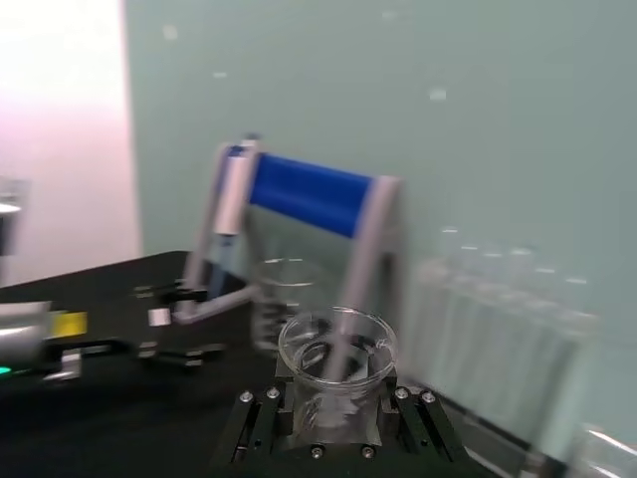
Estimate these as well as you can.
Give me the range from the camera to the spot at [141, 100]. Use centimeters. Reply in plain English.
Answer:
The spot at [141, 100] sits about 91 cm away.
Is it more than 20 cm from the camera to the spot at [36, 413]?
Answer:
yes
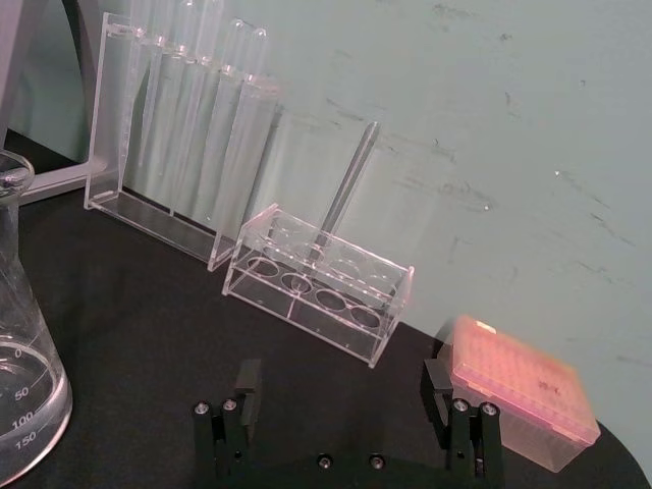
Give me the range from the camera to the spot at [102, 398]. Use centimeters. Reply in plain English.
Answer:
The spot at [102, 398] sits about 25 cm away.
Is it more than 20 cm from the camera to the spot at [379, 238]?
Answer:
yes
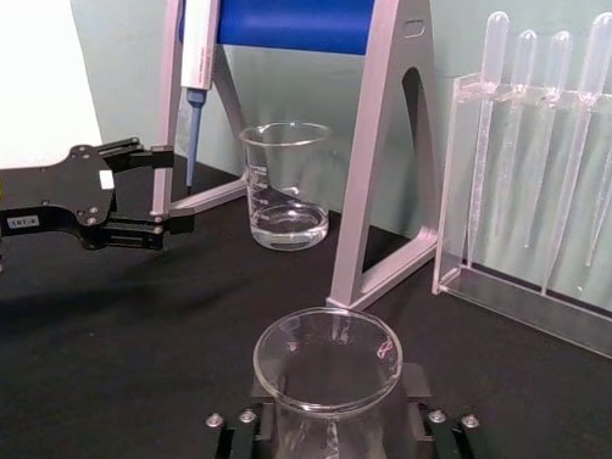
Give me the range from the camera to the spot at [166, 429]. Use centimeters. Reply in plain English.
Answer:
The spot at [166, 429] sits about 31 cm away.
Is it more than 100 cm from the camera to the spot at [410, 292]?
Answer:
no
